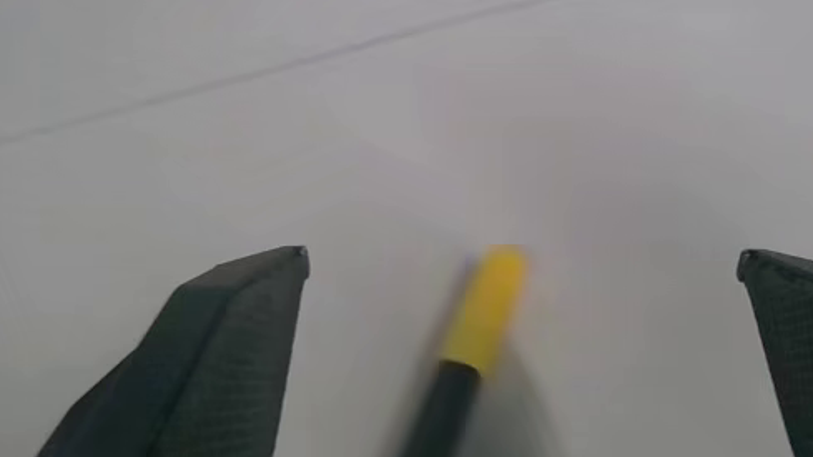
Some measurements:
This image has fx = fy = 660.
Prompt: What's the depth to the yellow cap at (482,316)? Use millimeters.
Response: Roughly 156 millimeters.

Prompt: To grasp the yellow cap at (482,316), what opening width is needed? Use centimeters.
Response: Roughly 1.3 centimeters.

